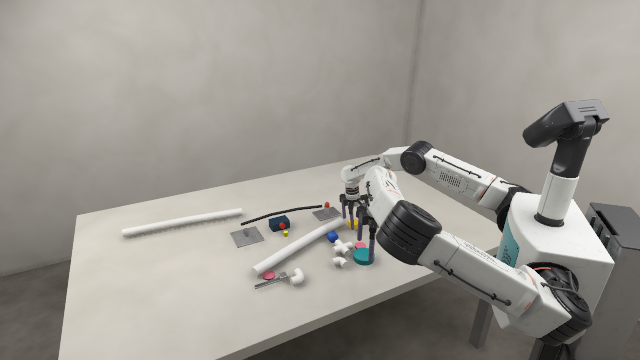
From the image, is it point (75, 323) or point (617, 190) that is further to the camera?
point (617, 190)

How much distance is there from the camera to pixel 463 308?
91.29 inches

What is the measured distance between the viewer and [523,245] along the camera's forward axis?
0.90 m

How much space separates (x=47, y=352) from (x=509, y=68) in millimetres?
3419

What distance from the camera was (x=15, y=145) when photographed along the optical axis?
2300 millimetres

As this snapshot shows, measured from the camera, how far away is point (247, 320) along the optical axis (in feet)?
4.25

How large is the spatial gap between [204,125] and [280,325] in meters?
1.93

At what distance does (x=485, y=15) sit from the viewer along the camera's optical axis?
2.75 metres

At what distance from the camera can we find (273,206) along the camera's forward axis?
2.02 metres

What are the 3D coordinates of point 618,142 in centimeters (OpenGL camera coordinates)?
(174.9, 22.0, -215.2)

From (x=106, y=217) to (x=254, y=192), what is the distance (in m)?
0.78

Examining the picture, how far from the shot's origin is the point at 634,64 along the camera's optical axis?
2013mm

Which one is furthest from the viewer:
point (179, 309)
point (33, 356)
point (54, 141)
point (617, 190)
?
point (54, 141)

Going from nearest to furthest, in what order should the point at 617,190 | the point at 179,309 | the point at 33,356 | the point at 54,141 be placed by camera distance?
1. the point at 179,309
2. the point at 33,356
3. the point at 617,190
4. the point at 54,141

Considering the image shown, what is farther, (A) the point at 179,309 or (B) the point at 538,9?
(B) the point at 538,9

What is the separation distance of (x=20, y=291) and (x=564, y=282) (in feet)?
9.95

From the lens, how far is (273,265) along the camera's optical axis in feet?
5.07

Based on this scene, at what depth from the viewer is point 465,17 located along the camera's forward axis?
114.41 inches

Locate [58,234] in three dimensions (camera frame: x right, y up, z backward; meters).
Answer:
(-1.865, -0.389, -2.619)

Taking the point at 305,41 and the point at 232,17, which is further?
the point at 305,41

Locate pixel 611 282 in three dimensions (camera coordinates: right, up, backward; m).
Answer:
(0.688, -0.242, -0.867)

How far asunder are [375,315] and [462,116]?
6.043 feet

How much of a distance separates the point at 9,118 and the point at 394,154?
2340mm
